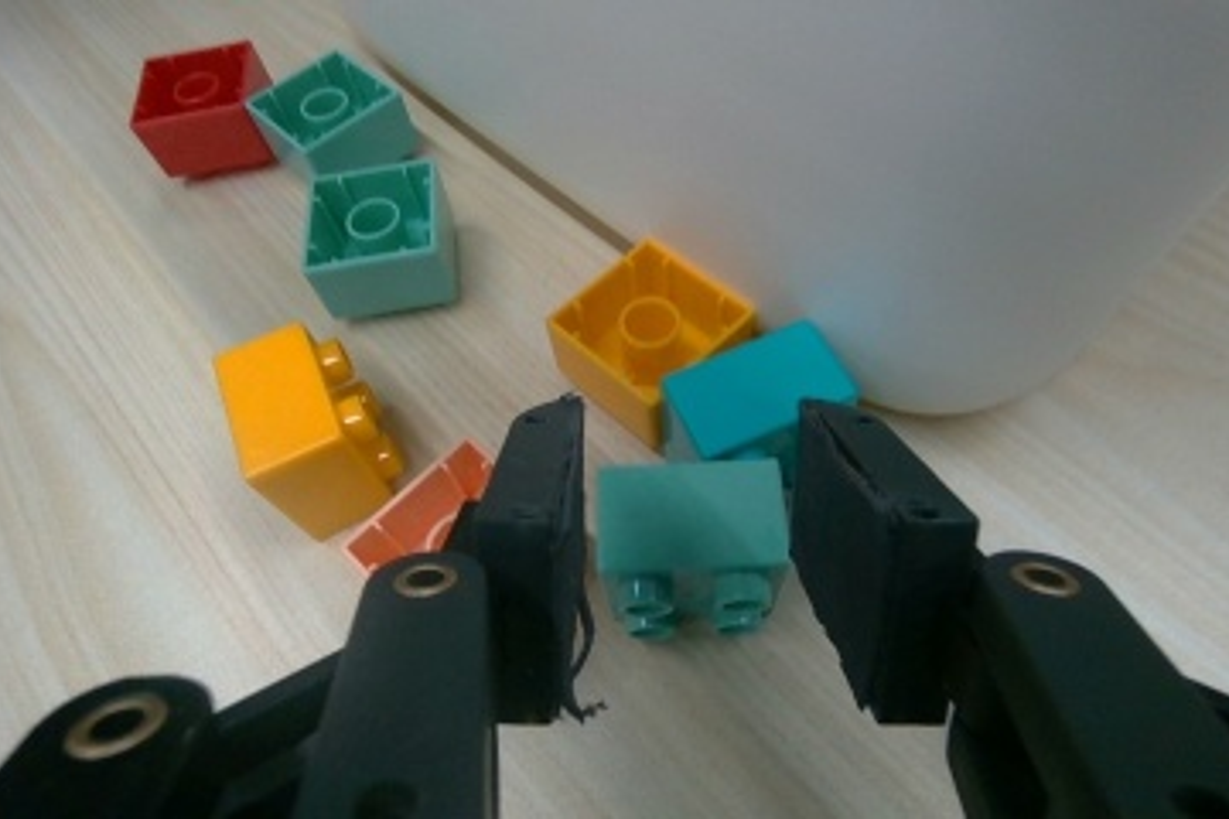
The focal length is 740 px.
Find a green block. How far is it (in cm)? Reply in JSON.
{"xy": [380, 264], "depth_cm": 17.0}
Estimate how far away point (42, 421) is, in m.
0.180
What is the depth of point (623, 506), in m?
0.124
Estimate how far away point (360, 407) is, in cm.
14.3
